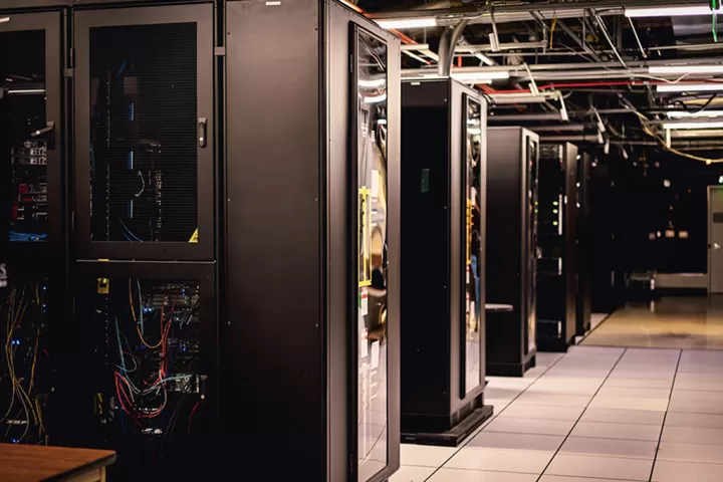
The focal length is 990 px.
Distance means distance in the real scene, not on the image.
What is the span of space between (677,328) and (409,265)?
9009 millimetres

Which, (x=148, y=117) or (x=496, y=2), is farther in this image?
(x=496, y=2)

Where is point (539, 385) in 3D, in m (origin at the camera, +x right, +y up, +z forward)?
(1.64, -1.33, 9.14)

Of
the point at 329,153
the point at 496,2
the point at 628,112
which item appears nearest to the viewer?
the point at 329,153

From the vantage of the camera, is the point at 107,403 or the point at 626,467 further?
the point at 626,467

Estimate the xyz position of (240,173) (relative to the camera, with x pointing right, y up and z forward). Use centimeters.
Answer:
(-53, 30, 434)

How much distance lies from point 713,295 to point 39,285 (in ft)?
64.0

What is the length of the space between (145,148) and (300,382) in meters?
1.26

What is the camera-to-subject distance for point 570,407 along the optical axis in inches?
316

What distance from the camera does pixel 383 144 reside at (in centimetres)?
505

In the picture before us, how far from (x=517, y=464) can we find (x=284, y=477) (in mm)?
2161

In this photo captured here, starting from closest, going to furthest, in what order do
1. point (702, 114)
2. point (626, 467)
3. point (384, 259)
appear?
point (384, 259)
point (626, 467)
point (702, 114)

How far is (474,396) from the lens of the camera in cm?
734

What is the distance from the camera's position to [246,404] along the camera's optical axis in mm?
4355

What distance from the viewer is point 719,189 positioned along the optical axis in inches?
888

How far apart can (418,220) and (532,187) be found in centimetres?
371

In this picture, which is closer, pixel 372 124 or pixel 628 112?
pixel 372 124

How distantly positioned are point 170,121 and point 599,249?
43.7 feet

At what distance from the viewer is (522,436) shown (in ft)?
22.6

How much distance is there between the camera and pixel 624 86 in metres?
12.5

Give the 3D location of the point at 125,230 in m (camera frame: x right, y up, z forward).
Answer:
(-1.07, 0.05, 4.49)

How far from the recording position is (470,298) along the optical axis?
7.25 meters

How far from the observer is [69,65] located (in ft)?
14.7
